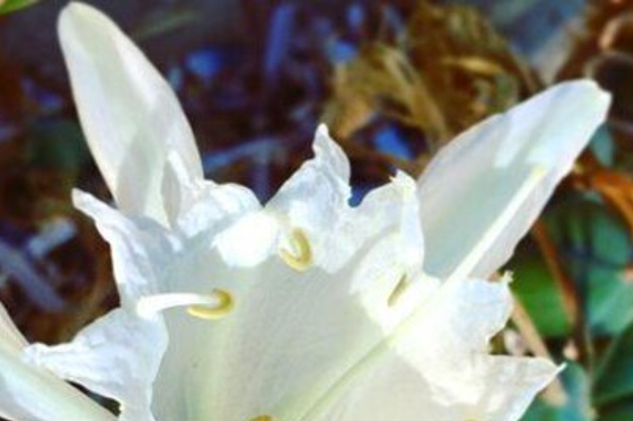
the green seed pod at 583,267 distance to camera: 43.3cm
